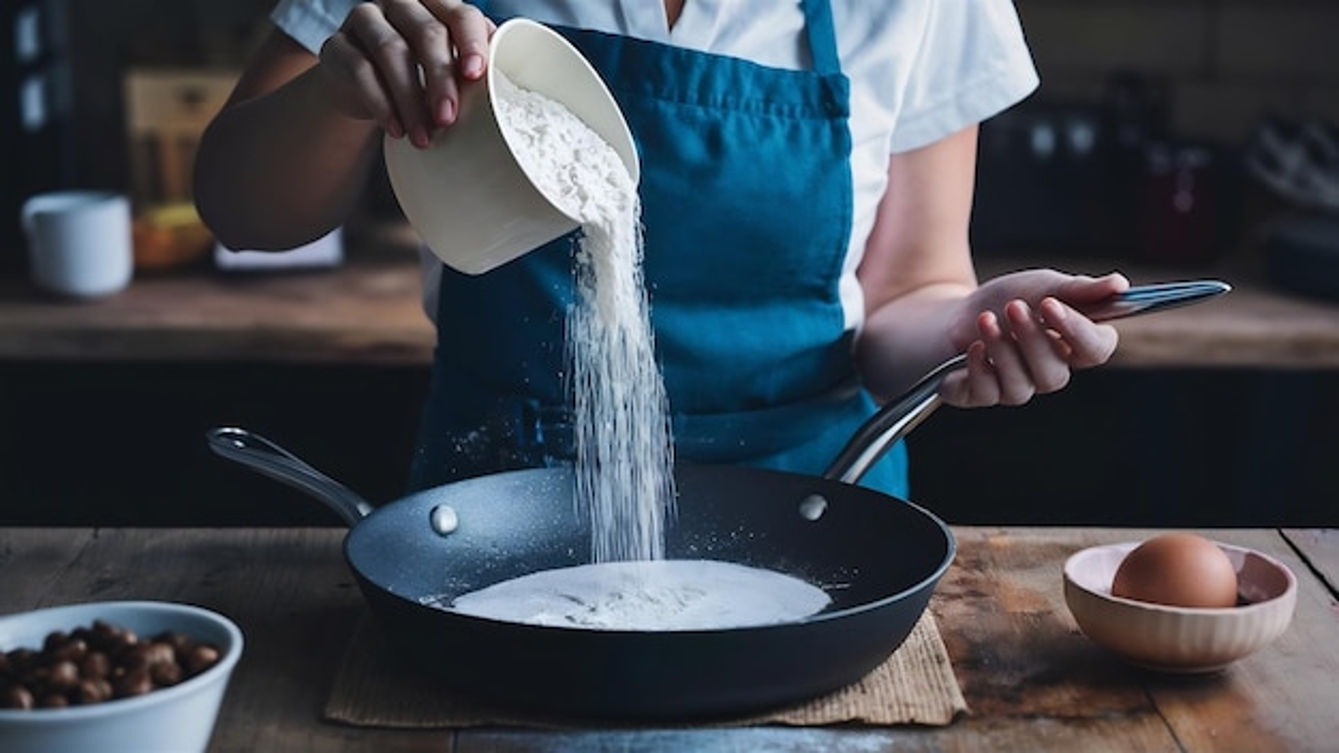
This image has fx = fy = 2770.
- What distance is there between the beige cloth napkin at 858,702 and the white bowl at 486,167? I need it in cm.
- ~30.7 centimeters.
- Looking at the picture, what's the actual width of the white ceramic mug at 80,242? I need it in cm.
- ~10.6 centimeters.
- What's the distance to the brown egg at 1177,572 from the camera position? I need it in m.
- ~1.318 meters.
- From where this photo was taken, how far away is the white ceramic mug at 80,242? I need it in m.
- ~2.245 meters.
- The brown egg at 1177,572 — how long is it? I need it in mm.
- ~56 millimeters.
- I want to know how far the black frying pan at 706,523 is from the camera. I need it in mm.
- ~1488 millimeters.
